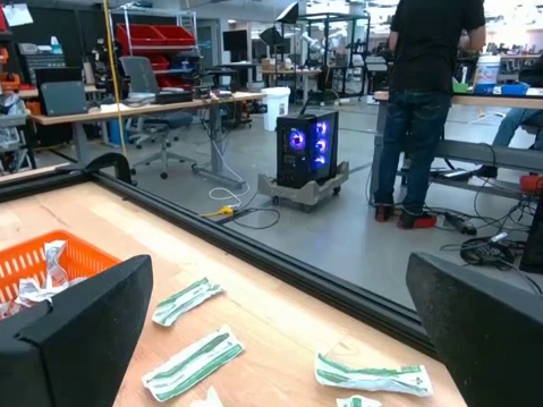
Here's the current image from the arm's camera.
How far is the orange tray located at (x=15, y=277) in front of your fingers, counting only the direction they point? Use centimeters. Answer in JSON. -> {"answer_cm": 22.9}
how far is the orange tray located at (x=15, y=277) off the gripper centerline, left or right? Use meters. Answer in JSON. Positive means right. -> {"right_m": -0.247}
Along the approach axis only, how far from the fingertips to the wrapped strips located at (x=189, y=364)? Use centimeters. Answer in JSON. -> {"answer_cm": 14.7}
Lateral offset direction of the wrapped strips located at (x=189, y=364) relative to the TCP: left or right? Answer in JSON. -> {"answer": "left"}
